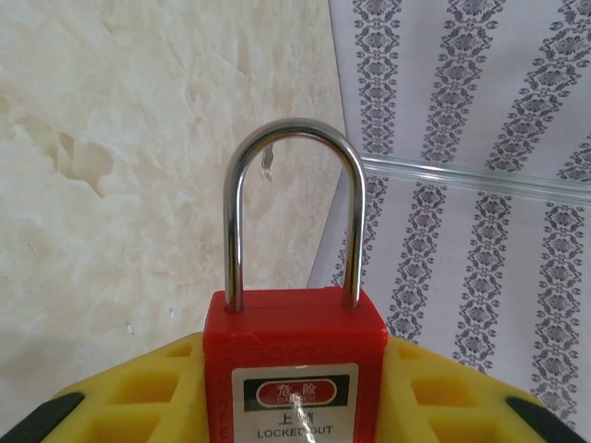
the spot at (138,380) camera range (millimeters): 71
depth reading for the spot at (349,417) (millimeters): 82
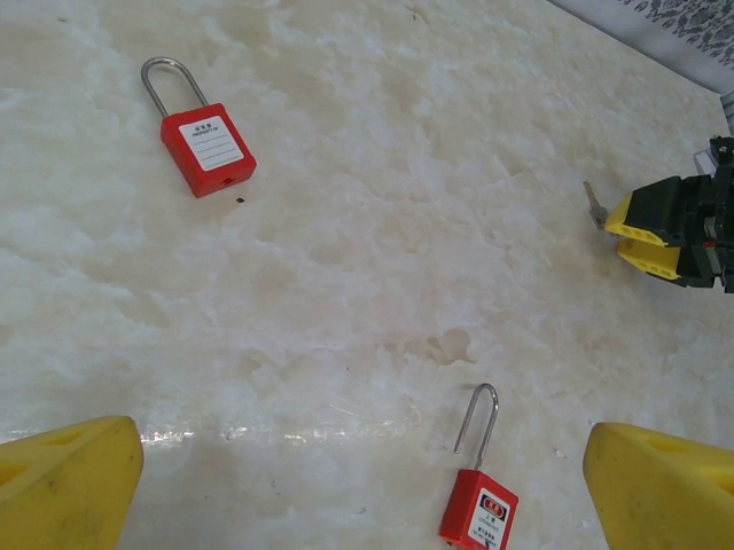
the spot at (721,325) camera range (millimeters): 526
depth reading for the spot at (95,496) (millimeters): 80
